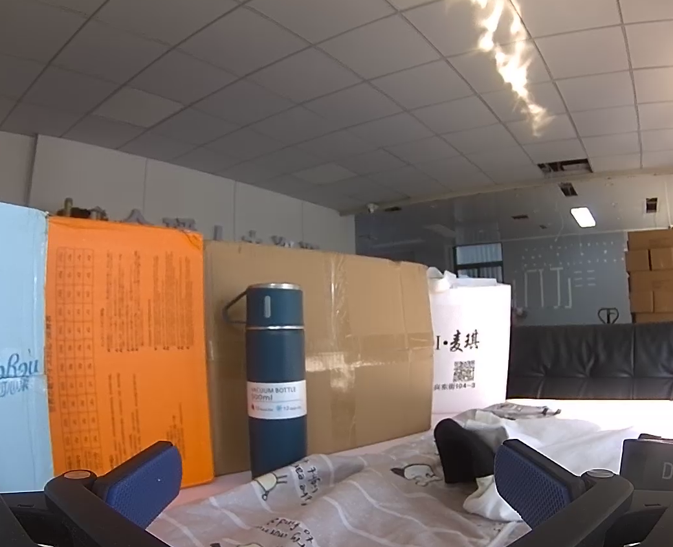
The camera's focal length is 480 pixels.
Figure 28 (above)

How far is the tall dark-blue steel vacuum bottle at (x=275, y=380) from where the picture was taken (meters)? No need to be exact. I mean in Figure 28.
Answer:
Approximately 0.50 meters
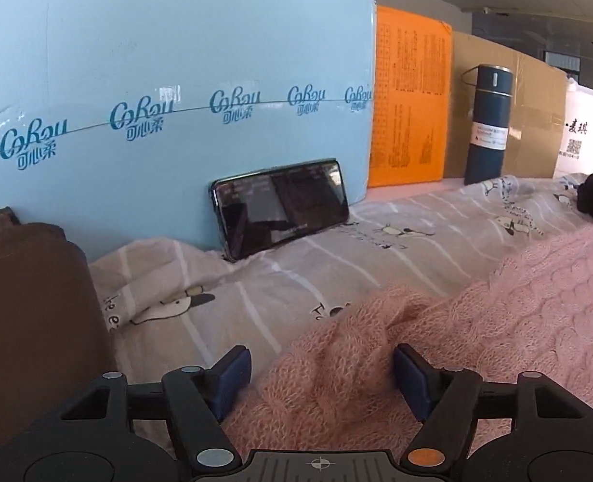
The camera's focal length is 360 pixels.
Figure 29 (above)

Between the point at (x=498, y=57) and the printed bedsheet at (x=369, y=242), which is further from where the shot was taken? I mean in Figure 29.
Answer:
The point at (x=498, y=57)
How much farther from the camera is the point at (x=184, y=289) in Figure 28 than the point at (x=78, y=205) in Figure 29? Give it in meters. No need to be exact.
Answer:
0.28 meters
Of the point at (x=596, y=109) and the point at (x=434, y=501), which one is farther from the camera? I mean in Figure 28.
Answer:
The point at (x=596, y=109)
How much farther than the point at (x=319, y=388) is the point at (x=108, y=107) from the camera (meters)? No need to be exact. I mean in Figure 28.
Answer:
Approximately 2.64 meters
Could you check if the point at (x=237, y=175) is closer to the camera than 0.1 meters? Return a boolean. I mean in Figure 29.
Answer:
False
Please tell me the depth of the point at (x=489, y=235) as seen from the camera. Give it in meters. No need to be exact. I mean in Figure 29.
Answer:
Approximately 0.34 meters
